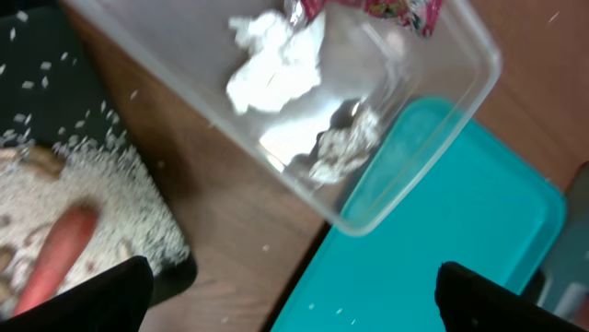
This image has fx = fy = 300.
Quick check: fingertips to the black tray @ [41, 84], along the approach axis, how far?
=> 17.9 cm
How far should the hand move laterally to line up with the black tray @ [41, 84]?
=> Left by 21.0 cm
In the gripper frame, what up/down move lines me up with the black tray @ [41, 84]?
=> Up by 2.6 cm
